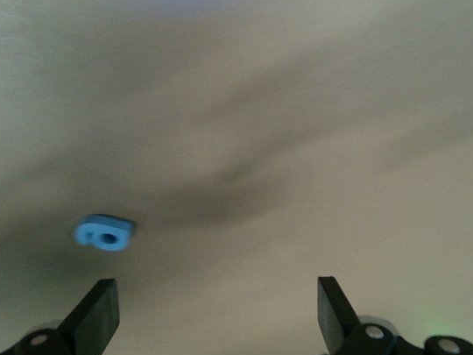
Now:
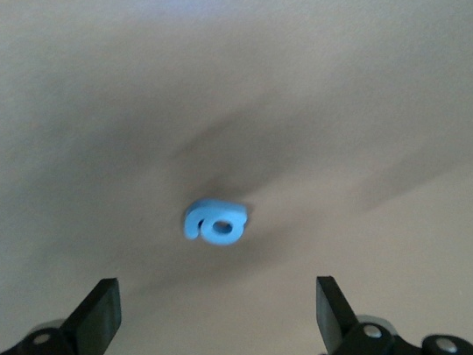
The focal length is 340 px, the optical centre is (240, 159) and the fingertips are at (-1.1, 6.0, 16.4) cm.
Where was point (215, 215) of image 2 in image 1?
[100, 229]
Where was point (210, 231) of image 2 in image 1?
[99, 241]
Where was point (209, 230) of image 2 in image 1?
[97, 240]
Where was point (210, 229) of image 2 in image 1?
[98, 239]
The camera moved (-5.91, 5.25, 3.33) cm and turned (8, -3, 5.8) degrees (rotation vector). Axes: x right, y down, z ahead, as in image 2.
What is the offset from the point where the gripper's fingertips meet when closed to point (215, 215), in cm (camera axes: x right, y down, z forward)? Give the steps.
In image 1: (100, 229)
Lens distortion: small
Corrected for the turn = (100, 229) rotated by (-8, 3, -5.8) degrees = (125, 292)
Disparity in x = 125 - 215 = -90 px
Pixels from centre = 125 - 240 = -115 px
Depth = (focal length · move right - pixels from centre · move ahead) / disparity = (340 · (-5.91) - (-115) · 3.33) / (-90) = (-2009.4 - (-382.95)) / (-90) = -1626.45 / (-90) = 18.1 cm
Right of the camera = (x - centre x) · depth / focal length = (215 - 240) · 18.1 / 340 = -1.3 cm
Down from the camera = (y - centre y) · depth / focal length = (215 - 159) · 18.1 / 340 = 3.0 cm
From the fingertips = (right, down, depth) - fingertips = (-1.3, 3.0, 18.1) - (-1.1, 6.0, 16.4) = (-0.2, -3.0, 1.7) cm
Between the fingers? no
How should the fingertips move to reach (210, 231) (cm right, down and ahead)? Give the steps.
In image 1: (99, 241)
Lens distortion: small
Corrected for the turn = (99, 241) rotated by (-8, 3, -5.8) degrees = (125, 305)
Disparity in x = 125 - 210 = -85 px
Pixels from centre = 125 - 240 = -115 px
Depth = (focal length · move right - pixels from centre · move ahead) / disparity = (340 · (-5.91) - (-115) · 3.33) / (-85) = (-2009.4 - (-382.95)) / (-85) = -1626.45 / (-85) = 19.1 cm
Right of the camera = (x - centre x) · depth / focal length = (210 - 240) · 19.1 / 340 = -1.7 cm
Down from the camera = (y - centre y) · depth / focal length = (231 - 159) · 19.1 / 340 = 4.0 cm
From the fingertips = (right, down, depth) - fingertips = (-1.7, 4.0, 19.1) - (-1.1, 6.0, 16.4) = (-0.6, -2.0, 2.7) cm
Between the fingers? no
